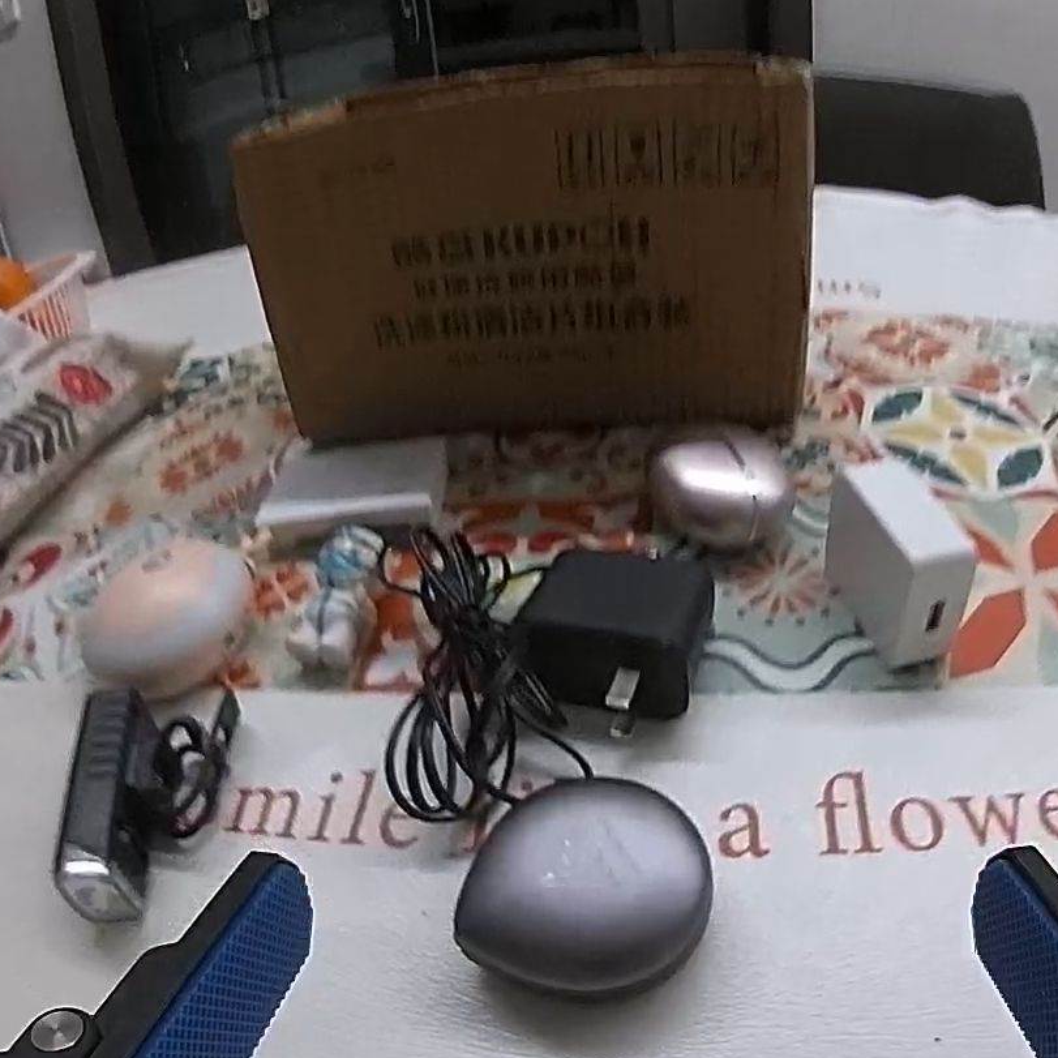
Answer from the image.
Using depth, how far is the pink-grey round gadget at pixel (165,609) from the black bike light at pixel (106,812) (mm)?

Best guess: 77mm.

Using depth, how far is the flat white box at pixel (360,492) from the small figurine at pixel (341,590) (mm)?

Best guess: 61mm.

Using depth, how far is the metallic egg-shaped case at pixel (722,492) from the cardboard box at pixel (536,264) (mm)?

Best guess: 117mm.

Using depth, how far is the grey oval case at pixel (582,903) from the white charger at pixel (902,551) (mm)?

Best guess: 125mm.

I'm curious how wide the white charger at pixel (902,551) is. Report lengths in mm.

I'd say 62mm.

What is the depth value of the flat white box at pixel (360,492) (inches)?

Around 11.6in.

